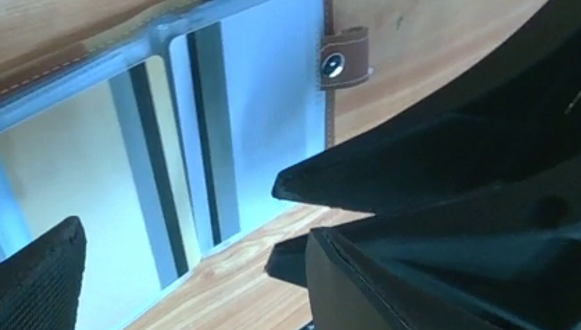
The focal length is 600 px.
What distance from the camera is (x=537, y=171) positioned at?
19.6 cm

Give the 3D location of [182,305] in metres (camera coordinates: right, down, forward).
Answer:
(-0.045, 0.057, 0.243)

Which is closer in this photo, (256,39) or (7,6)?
(7,6)

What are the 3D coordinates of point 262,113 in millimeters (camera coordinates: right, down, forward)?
(-11, -18, 210)

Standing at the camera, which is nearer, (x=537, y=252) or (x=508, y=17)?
(x=537, y=252)

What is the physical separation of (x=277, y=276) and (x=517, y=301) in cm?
6.7

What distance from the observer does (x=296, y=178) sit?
206mm

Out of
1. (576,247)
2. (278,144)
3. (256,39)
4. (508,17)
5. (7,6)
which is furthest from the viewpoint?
(508,17)

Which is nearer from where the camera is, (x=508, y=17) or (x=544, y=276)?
(x=544, y=276)

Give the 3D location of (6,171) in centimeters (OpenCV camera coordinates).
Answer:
(-7.5, 0.2, 14.9)

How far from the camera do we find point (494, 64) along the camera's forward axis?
18.8 centimetres

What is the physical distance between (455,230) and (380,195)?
2.01 inches

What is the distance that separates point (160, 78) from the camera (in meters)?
0.171

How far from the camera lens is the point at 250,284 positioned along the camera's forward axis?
0.272 metres

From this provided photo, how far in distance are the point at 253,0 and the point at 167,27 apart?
32 millimetres

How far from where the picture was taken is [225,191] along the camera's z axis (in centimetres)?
21.3

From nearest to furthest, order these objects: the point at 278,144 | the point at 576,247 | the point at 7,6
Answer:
the point at 7,6 < the point at 576,247 < the point at 278,144

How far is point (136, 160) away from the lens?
0.178 meters

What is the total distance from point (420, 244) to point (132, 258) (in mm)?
91

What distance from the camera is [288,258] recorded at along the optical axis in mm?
182

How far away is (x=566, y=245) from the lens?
16.8 centimetres

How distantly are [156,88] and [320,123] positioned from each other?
0.285 feet
